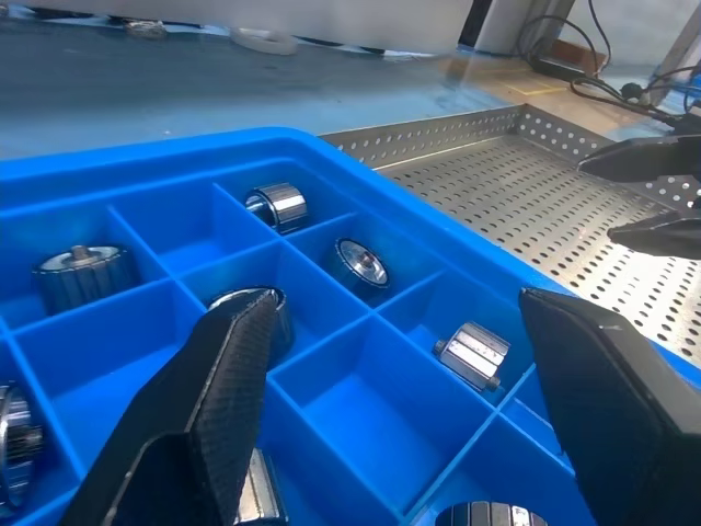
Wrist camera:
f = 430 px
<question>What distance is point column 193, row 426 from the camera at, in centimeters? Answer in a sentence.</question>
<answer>Point column 193, row 426 is at a depth of 6 cm.</answer>
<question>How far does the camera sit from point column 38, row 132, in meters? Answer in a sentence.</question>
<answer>From where the picture was taken, point column 38, row 132 is about 0.27 m away.</answer>
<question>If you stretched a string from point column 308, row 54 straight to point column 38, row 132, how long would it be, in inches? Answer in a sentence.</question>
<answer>The estimated distance from point column 38, row 132 to point column 308, row 54 is 17 in.</answer>
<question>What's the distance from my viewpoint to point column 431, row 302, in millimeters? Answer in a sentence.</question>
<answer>The z-distance from the camera to point column 431, row 302 is 210 mm.</answer>
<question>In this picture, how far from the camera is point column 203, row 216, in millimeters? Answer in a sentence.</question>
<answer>The camera is separated from point column 203, row 216 by 220 mm.</answer>
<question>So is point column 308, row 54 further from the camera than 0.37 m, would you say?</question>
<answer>yes</answer>
